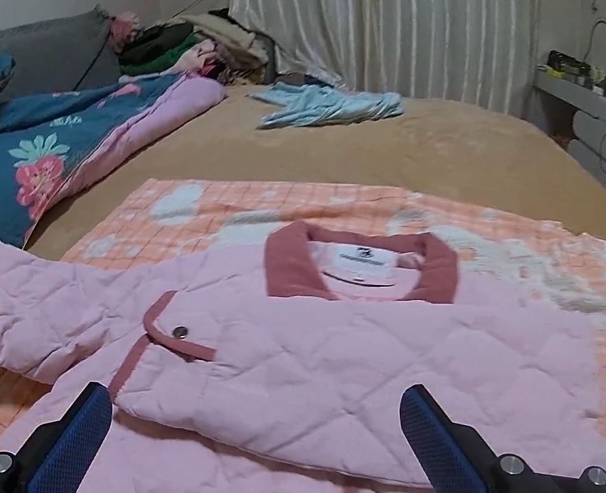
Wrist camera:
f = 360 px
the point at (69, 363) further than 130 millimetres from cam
yes
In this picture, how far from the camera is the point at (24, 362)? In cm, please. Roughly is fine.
25 centimetres
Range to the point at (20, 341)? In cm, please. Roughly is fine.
25 centimetres
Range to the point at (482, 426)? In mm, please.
223 millimetres
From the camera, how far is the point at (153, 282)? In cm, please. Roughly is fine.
38 centimetres
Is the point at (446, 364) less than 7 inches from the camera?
no
